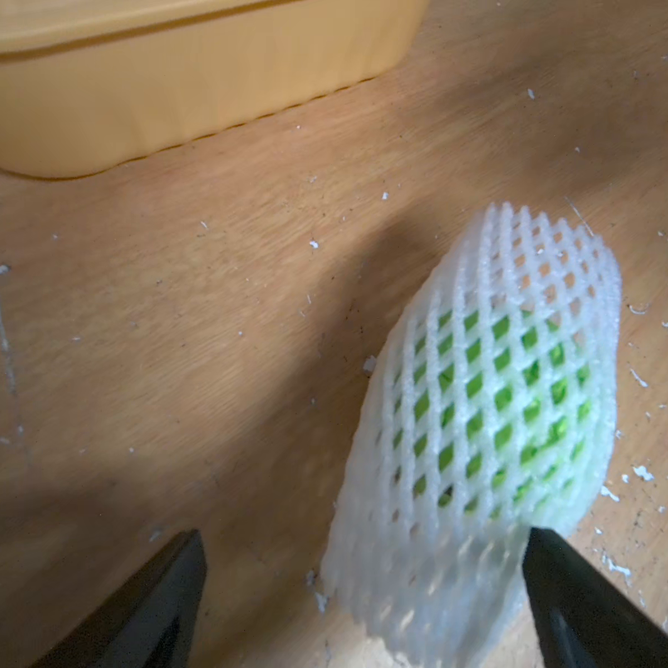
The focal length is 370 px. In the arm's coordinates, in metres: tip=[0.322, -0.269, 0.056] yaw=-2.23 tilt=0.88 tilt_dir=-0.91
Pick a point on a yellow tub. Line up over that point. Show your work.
Yellow tub: pixel (60, 87)
Where the gripper would land: (321, 533)
Error right in the picture ~ -0.091 m
Error up in the picture ~ 0.114 m
Picture right, in the arm's axes = (cos(yaw), sin(yaw)) = (cos(-2.23), sin(-2.23)) = (-0.612, -0.790)
Picture up, in the arm's axes = (-sin(yaw), cos(yaw)) = (0.790, -0.612)
Move = error right * picture right + error up * picture up = -0.091 * (-0.612, -0.790) + 0.114 * (0.790, -0.612) = (0.146, 0.002) m
Goal = tip + move = (0.322, -0.269) + (0.146, 0.002) = (0.468, -0.267) m
Length of the move = sqrt(0.146**2 + 0.002**2) = 0.146 m
Lined up before moving (within 0.02 m)? 0.146 >= 0.02, so no
